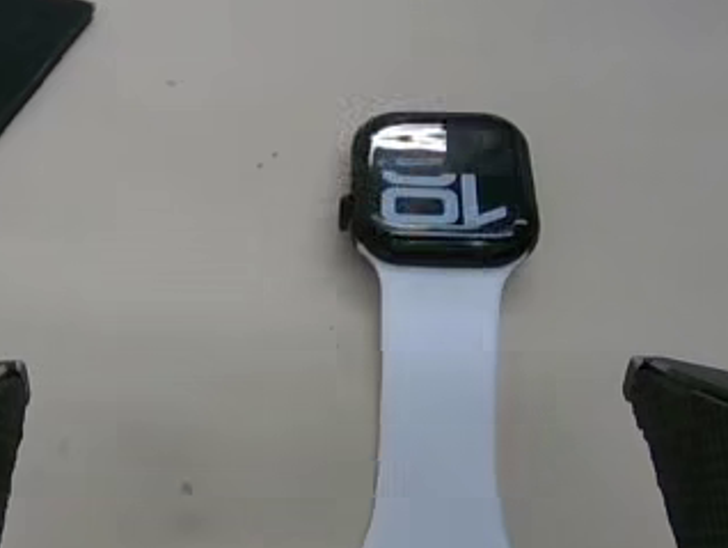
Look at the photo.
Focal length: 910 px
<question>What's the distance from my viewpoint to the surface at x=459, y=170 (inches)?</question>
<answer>7.4 in</answer>
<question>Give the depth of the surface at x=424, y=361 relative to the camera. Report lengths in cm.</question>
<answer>16.9 cm</answer>
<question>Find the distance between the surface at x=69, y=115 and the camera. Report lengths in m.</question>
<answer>0.210 m</answer>
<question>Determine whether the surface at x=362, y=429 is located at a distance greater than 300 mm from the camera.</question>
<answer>no</answer>
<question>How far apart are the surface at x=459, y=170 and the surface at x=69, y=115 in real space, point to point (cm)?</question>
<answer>9.2 cm</answer>
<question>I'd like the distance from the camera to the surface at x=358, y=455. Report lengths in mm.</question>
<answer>159 mm</answer>
